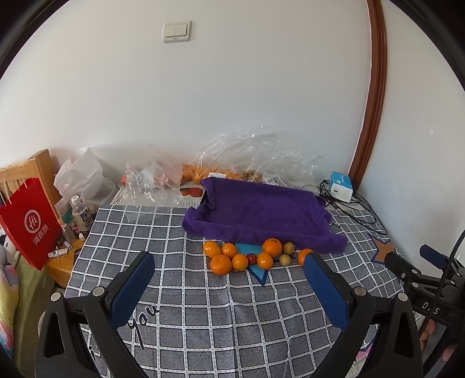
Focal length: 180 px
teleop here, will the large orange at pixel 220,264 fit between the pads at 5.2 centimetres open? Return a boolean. True
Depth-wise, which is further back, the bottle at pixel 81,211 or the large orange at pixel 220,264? The bottle.
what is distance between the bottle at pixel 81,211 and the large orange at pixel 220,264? Around 45.0 centimetres.
